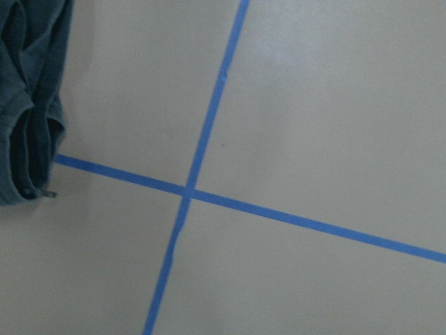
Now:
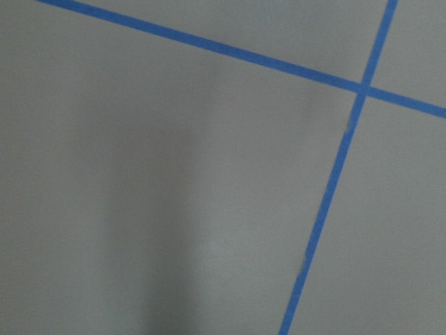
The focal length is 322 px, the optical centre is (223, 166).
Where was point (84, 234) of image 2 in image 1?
out of view
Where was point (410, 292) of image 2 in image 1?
out of view
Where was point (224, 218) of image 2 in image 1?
out of view
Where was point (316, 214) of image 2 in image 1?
out of view
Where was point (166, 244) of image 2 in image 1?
out of view
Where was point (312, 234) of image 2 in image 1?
out of view
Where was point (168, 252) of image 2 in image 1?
out of view
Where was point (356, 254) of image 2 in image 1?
out of view
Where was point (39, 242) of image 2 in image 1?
out of view
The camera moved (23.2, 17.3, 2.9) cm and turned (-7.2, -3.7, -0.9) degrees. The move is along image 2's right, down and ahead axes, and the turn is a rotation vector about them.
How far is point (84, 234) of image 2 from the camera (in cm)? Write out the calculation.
In image 1: out of view, so can't triangulate
Depth by eye ~ 33.7 cm
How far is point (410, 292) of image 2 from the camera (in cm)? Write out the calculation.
In image 1: out of view, so can't triangulate
Depth by eye ~ 34.9 cm
